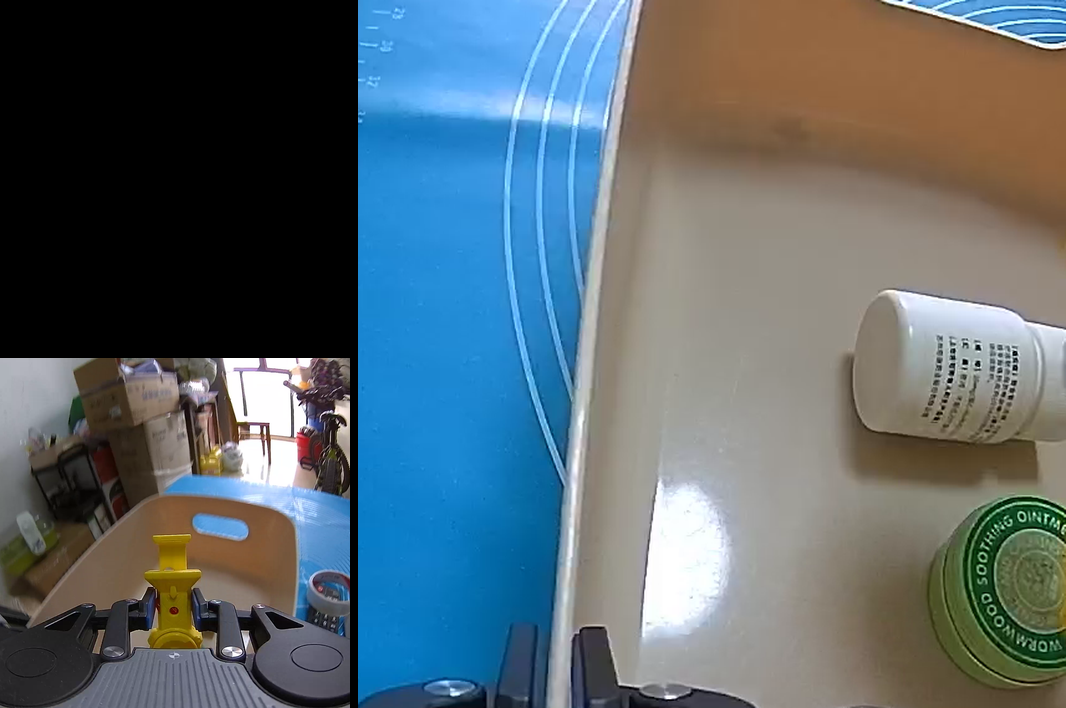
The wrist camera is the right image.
Q1. How far off is the round green ointment tin at (x=996, y=596) from whoever took this picture in centimetres?
A1. 21.2 cm

Q2. Checking: how far is the white pill bottle at (x=946, y=369) from my camera right now in centimetres?
A2. 22.9 cm

Q3. Say the depth of the surface at (x=468, y=573). I need it in centimetres.
A3. 21.1 cm

